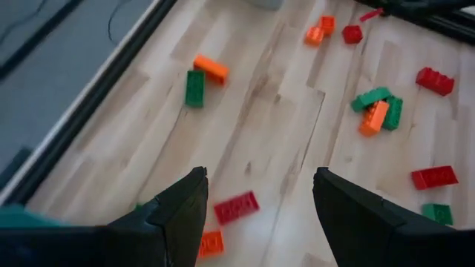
If the photo were rotated a quarter turn clockwise, would the orange block located at column 375, row 114 end up nearer the bottom or top? -> bottom
From the camera's view, to catch the green block located at column 195, row 80 before it topples sideways into the orange block located at column 375, row 114, put the support on its right or left side? -> right
